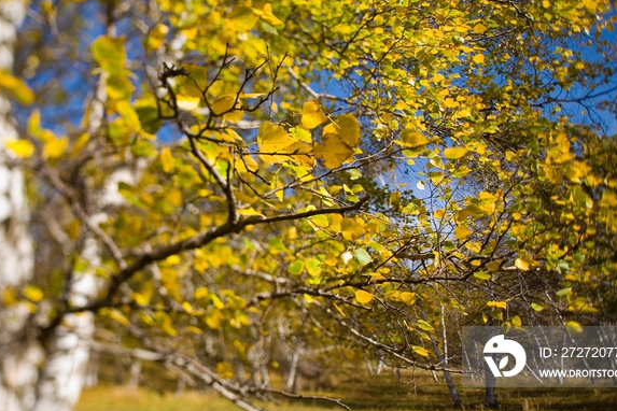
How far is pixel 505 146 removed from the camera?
1.09 metres

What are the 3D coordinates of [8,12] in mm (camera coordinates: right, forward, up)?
(-2494, 3217, 1604)

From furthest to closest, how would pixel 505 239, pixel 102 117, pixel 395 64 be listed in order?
pixel 102 117 > pixel 395 64 > pixel 505 239

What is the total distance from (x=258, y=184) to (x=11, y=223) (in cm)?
274

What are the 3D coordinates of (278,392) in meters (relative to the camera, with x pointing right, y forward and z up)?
(-0.11, 1.52, -0.70)

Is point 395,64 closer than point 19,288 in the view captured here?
Yes

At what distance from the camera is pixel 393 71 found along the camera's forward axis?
128cm

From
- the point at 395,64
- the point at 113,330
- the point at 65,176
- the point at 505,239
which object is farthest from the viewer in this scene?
the point at 113,330

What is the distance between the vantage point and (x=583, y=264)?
101 centimetres

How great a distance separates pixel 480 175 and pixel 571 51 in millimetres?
494

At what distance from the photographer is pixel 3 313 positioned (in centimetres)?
307

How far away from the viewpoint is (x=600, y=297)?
1.00 metres

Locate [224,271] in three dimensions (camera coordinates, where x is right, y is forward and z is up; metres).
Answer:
(-0.48, 2.28, -0.38)

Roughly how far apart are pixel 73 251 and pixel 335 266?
2359 mm

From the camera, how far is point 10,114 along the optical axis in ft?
9.53

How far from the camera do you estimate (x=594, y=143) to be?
1.08m

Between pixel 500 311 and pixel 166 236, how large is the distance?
2.39 m

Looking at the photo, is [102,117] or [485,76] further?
[102,117]

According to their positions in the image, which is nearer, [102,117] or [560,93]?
[560,93]

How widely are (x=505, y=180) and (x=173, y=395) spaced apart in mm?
14270

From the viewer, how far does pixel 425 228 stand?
110 cm

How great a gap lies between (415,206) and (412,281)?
0.66 ft

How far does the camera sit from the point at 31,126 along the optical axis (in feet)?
4.73
